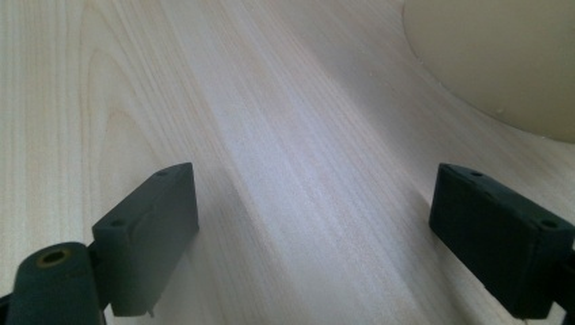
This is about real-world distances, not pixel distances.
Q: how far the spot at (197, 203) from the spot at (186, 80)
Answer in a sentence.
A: The spot at (186, 80) lies at a distance from the spot at (197, 203) of about 6.1 cm.
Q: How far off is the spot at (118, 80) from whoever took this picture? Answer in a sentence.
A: The image puts the spot at (118, 80) at a depth of 13.5 cm.
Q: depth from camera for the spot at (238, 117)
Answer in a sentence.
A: The camera sees the spot at (238, 117) at a depth of 12.4 cm.
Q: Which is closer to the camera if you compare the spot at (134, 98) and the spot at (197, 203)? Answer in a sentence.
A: Between the spot at (134, 98) and the spot at (197, 203), the one closer to the camera is the spot at (197, 203).
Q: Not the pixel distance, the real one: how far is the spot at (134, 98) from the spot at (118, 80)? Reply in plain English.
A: Straight-line distance, the spot at (134, 98) to the spot at (118, 80): 1.5 cm.
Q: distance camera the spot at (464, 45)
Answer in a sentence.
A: From where the picture was taken, the spot at (464, 45) is about 11.5 cm away.
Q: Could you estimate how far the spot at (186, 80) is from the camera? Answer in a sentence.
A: The distance from the camera to the spot at (186, 80) is 13.5 cm.
